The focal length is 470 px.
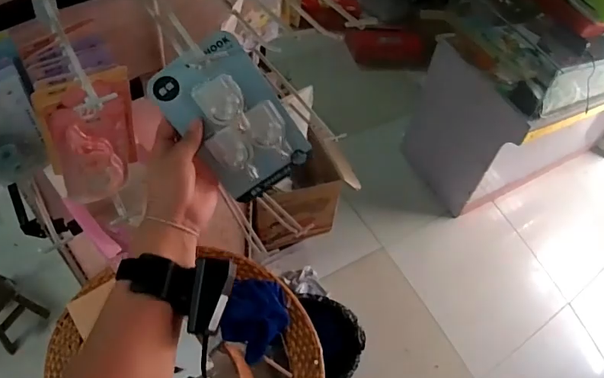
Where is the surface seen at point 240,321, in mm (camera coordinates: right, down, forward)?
(-113, 246, 848)

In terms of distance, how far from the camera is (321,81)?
2233 mm

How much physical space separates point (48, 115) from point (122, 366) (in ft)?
0.825

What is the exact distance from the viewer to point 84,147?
43.4 centimetres

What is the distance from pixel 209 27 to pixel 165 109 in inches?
7.20

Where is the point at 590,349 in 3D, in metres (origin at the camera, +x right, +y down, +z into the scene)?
(1.120, 0.541, 1.463)

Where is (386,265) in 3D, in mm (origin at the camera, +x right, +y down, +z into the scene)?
(306, 268, 1668)

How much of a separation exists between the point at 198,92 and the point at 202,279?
18.6 centimetres

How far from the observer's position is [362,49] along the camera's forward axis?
232.5 centimetres

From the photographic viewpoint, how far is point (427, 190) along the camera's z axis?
6.113 feet

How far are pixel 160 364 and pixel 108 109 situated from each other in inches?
10.03

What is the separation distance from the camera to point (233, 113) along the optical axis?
0.467 metres

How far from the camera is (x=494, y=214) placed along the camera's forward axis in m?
1.888

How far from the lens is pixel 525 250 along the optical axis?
178.6 centimetres

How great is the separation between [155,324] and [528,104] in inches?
56.24

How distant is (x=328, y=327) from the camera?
1.208 m

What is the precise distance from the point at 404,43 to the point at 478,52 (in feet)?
2.957

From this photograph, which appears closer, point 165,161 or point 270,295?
point 165,161

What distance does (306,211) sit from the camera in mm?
1239
